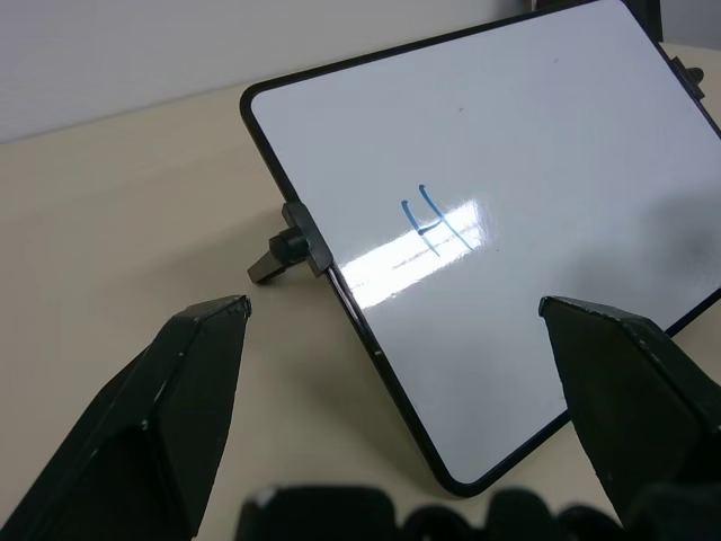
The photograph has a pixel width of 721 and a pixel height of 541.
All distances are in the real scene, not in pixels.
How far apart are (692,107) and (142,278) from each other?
0.390 meters

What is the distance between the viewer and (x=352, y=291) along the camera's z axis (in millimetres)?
188

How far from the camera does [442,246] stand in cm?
20.6

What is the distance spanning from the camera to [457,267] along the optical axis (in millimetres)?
205

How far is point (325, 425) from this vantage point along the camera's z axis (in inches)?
8.63

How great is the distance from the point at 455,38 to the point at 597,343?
21.9 cm

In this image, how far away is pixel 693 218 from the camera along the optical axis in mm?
257

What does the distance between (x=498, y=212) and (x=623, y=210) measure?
81 mm

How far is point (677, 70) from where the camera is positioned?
0.290 meters

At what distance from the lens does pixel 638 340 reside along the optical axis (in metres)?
0.072

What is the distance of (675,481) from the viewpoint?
0.063m

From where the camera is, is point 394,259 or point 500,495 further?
point 394,259

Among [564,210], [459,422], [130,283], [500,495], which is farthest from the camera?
[130,283]

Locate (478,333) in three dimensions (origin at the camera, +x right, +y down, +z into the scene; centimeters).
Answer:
(5.2, 2.7, 19.8)

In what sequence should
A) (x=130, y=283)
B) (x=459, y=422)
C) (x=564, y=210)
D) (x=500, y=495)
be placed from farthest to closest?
(x=130, y=283) > (x=564, y=210) > (x=459, y=422) > (x=500, y=495)

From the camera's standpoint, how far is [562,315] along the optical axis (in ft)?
0.316

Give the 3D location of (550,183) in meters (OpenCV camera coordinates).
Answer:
(0.100, -0.047, 0.234)

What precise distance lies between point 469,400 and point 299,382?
9.4cm

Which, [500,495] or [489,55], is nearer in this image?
[500,495]

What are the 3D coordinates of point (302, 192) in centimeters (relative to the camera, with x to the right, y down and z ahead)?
(-2.5, -3.5, 19.4)

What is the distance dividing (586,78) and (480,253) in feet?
0.482

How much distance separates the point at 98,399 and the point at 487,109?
230mm
